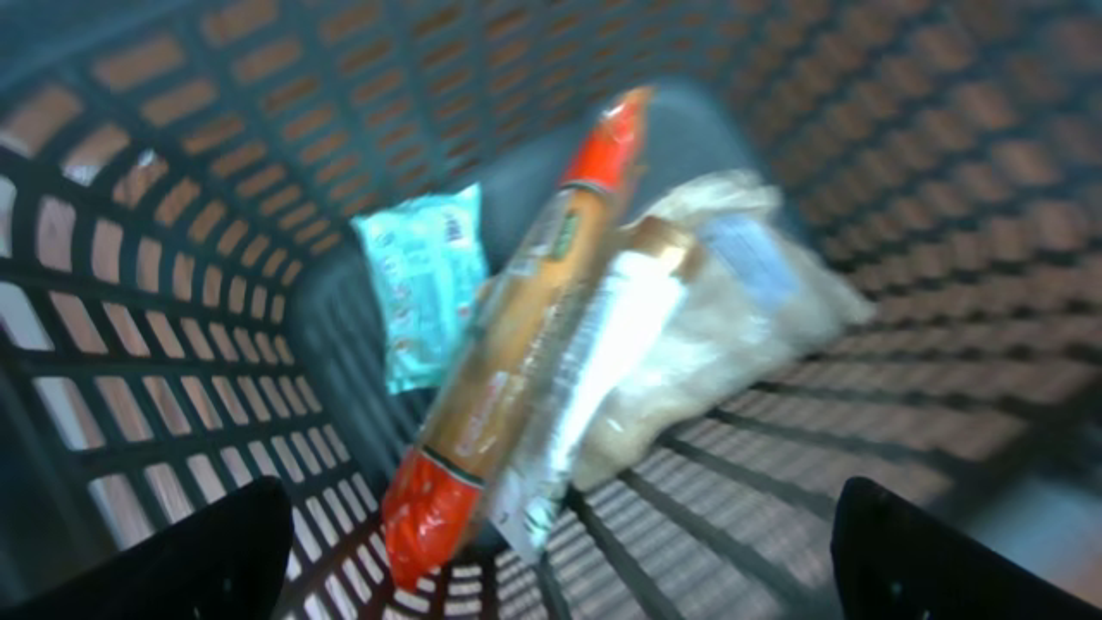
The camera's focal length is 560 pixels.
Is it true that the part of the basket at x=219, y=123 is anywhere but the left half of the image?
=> no
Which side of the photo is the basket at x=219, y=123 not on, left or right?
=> right
